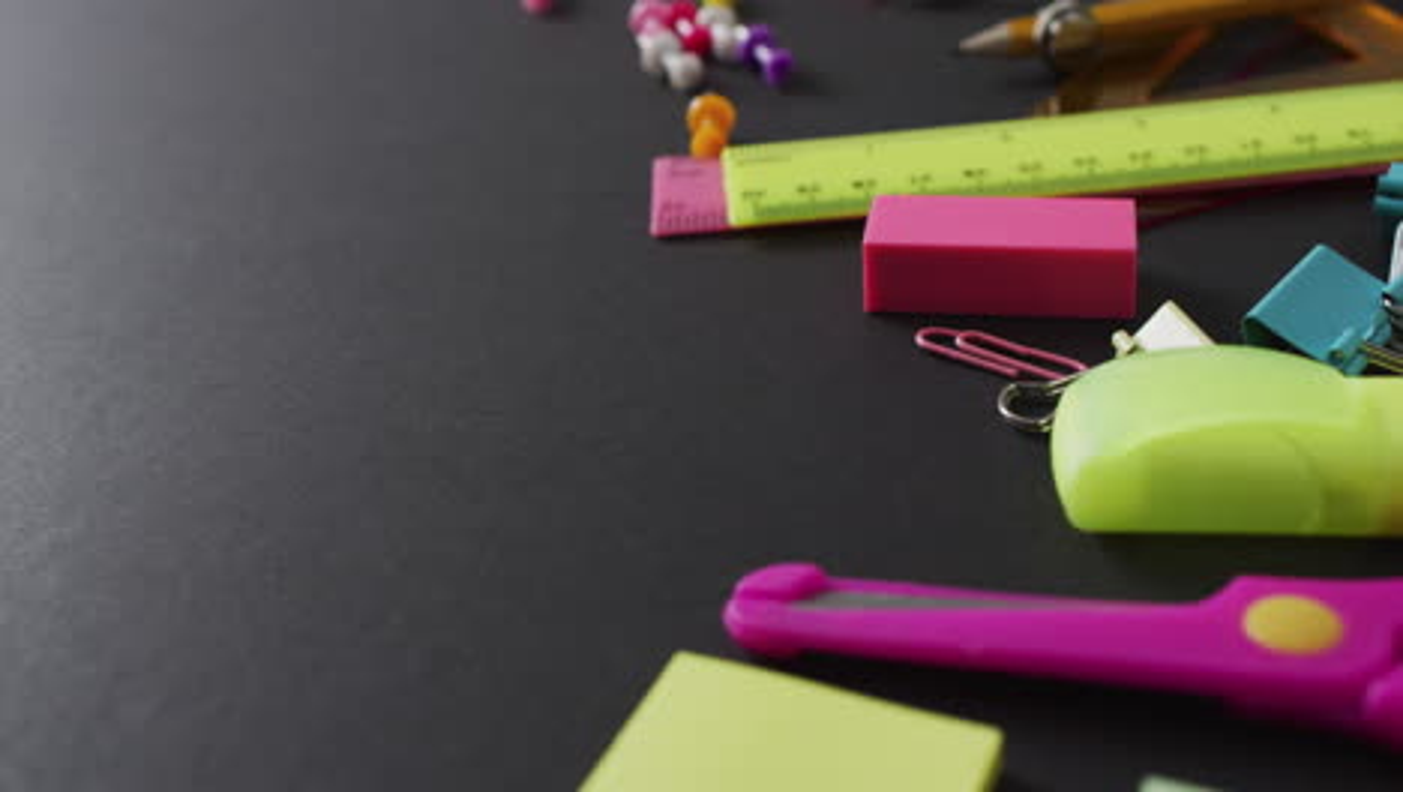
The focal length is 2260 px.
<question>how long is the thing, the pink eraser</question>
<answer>4.0 centimetres</answer>
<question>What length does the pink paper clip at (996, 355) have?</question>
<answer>2.5 centimetres</answer>
